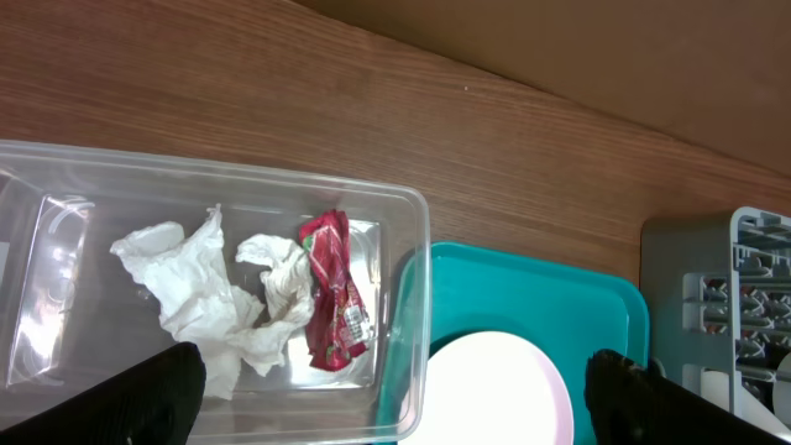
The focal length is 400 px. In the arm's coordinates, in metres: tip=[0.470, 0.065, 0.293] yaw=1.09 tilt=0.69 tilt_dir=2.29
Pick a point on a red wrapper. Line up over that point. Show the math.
Red wrapper: pixel (336, 329)
Going straight down, the gripper lands at: (309, 314)
Error right in the image ≈ 0.023 m
Error up in the image ≈ -0.013 m
Image right, in the arm's axes = (cos(yaw), sin(yaw)) = (cos(1.09), sin(1.09)) = (0.462, 0.887)
Image up, in the arm's axes = (-sin(yaw), cos(yaw)) = (-0.887, 0.462)
Move = error right × image right + error up × image up = 0.023 × (0.462, 0.887) + (-0.013) × (-0.887, 0.462) = (0.022, 0.014) m
Goal = tip + move = (0.470, 0.065) + (0.022, 0.014) = (0.492, 0.079) m
Length of the move = √(0.022² + 0.014²) = 0.026 m
Lined up already (within 0.02 m)? 0.026 ≥ 0.02, so no
